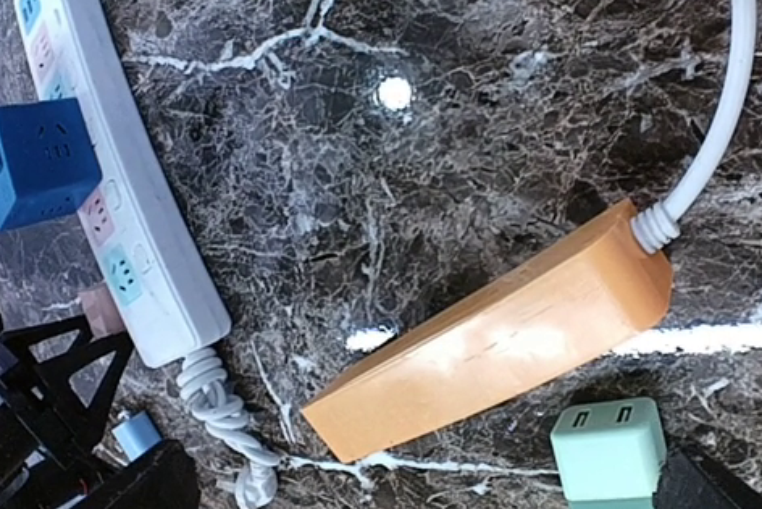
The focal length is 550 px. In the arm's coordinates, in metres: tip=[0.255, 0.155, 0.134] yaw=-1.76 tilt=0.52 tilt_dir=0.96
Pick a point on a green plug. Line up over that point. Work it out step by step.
Green plug: pixel (609, 445)
Going straight down, the gripper lands at: (547, 321)
Offset right in the image ≈ 0.022 m
Offset up in the image ≈ -0.059 m
Image right, in the arm's axes = (cos(yaw), sin(yaw)) = (cos(-1.76), sin(-1.76)) = (-0.188, -0.982)
Image up, in the arm's axes = (-sin(yaw), cos(yaw)) = (0.982, -0.188)
Move = offset right × image right + offset up × image up = 0.022 × (-0.188, -0.982) + (-0.059) × (0.982, -0.188) = (-0.062, -0.011) m
Target = tip + move = (0.255, 0.155) + (-0.062, -0.011) = (0.193, 0.144) m
Length of the move = √((-0.062)² + (-0.011)²) = 0.063 m
Lined up to begin with (within 0.02 m)? 0.063 ≥ 0.02, so no
